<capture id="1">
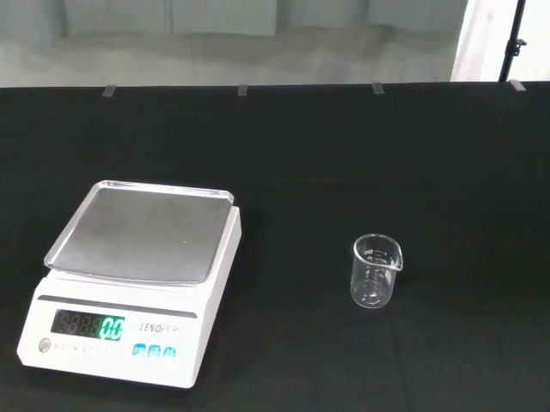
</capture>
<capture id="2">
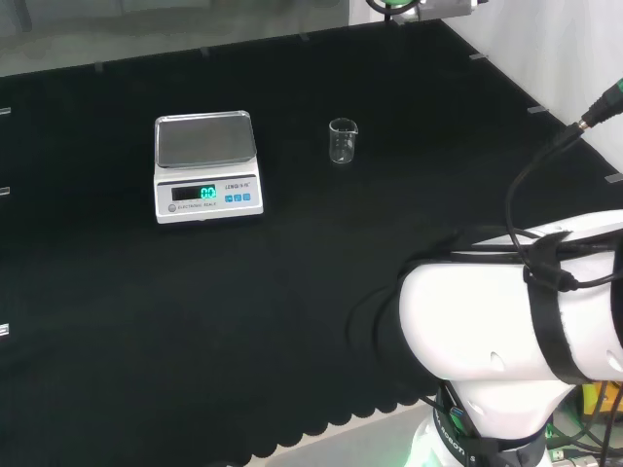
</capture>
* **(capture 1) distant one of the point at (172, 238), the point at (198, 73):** The point at (198, 73).
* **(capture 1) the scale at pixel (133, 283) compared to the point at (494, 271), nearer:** The scale at pixel (133, 283).
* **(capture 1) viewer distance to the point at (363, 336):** 59.1 cm.
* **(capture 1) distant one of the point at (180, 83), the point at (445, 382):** The point at (180, 83).
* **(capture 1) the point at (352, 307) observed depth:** 62.0 cm.
